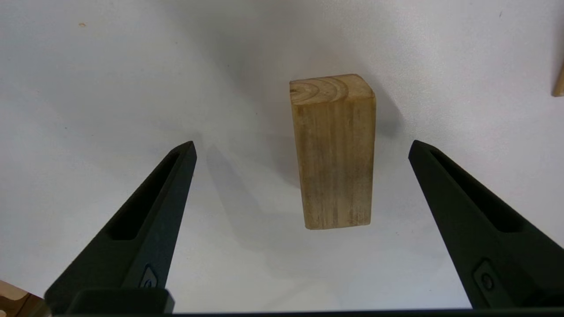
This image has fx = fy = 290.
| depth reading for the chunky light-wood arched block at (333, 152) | 108mm |
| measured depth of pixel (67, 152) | 142mm |
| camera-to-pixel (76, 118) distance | 132mm |
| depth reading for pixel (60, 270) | 190mm |
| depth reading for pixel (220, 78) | 123mm |
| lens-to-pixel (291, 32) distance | 113mm |
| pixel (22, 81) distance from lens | 123mm |
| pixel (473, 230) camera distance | 82mm |
